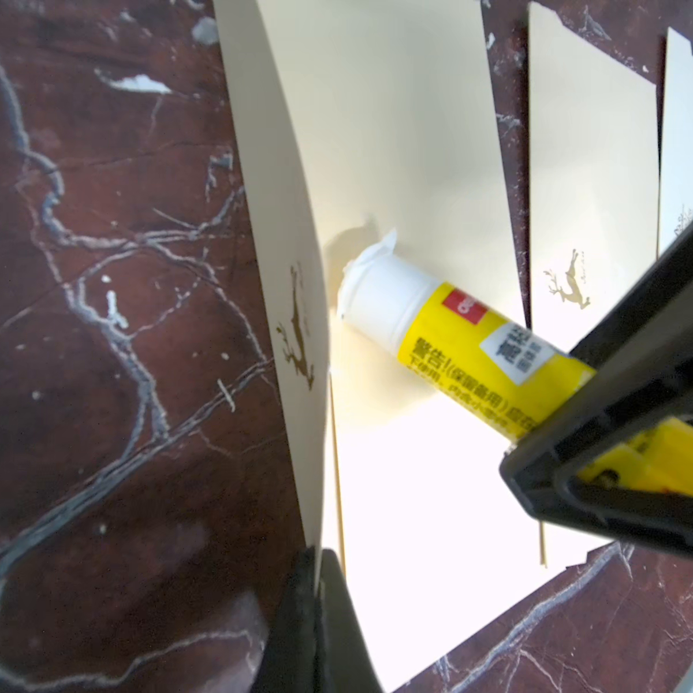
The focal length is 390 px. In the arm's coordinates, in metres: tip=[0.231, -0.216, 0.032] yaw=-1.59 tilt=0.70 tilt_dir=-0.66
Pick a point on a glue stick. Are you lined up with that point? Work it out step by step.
Glue stick: at (467, 336)
Spot straight below the gripper: (282, 536)
Gap right in the image ~ 0.033 m
Gap up in the image ~ 0.053 m
Image right, in the arm's axes = (cos(yaw), sin(yaw)) = (cos(-1.59), sin(-1.59)) = (-0.019, -1.000)
Image up, in the arm's axes = (-sin(yaw), cos(yaw)) = (1.000, -0.019)
Move = gap right * image right + gap up * image up = 0.033 * (-0.019, -1.000) + 0.053 * (1.000, -0.019) = (0.052, -0.034) m
New position = tip + move = (0.231, -0.216) + (0.052, -0.034) = (0.283, -0.250) m
Distance to move = sqrt(0.052**2 + (-0.034)**2) = 0.062 m
Lined up (within 0.02 m)? 0.062 >= 0.02, so no
